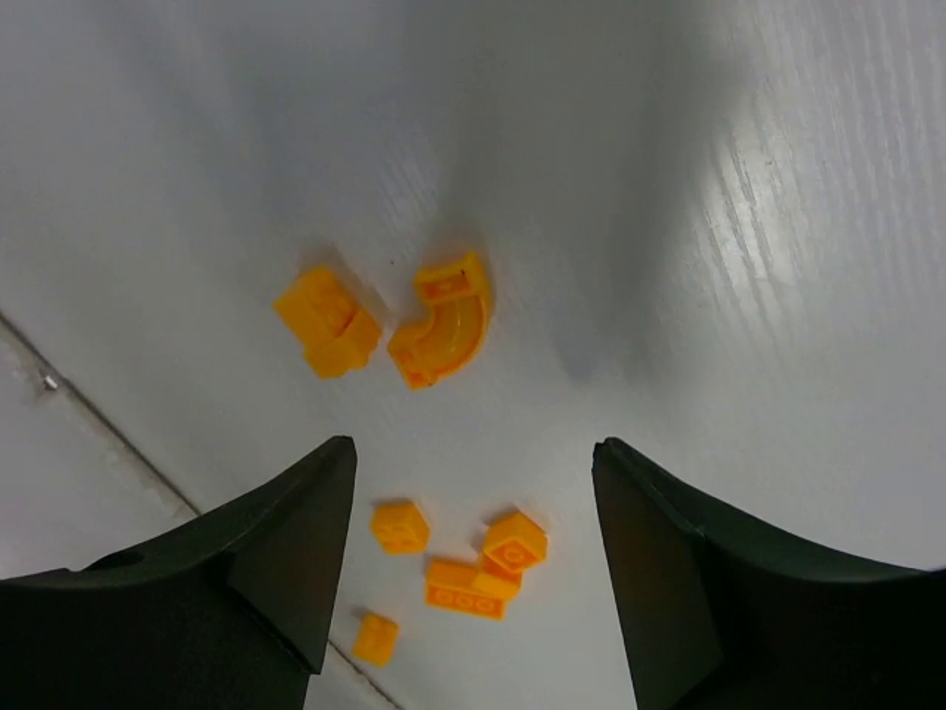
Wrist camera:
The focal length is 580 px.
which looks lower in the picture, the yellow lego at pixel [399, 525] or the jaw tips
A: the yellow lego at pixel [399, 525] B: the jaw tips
A

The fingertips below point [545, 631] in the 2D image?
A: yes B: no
B

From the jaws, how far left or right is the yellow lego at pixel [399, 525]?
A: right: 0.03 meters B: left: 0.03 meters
B

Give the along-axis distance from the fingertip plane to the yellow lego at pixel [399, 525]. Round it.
0.01 meters

